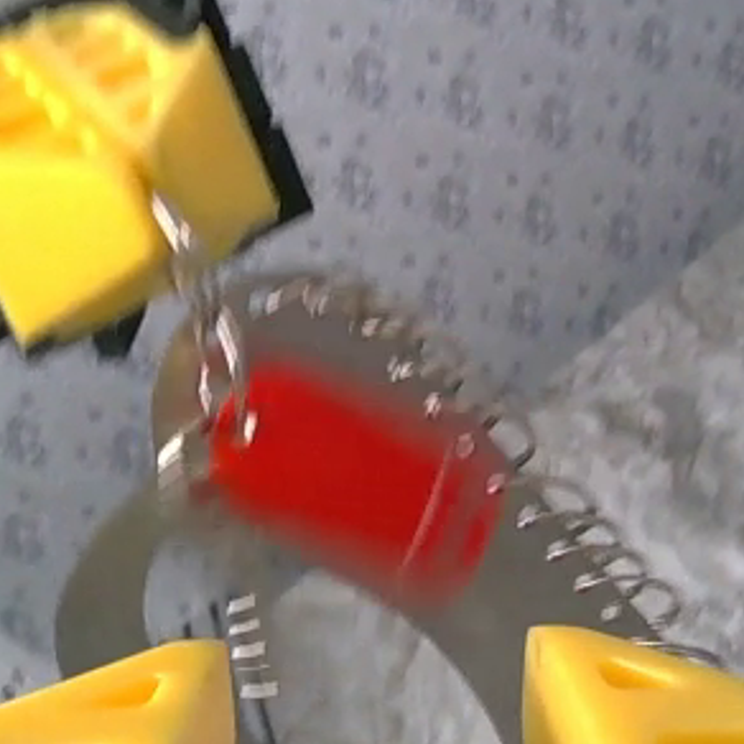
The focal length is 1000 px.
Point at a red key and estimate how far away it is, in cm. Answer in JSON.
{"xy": [388, 493], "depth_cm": 13.4}
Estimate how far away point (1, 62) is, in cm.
17.8
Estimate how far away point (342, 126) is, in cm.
82.6
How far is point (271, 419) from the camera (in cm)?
13.4
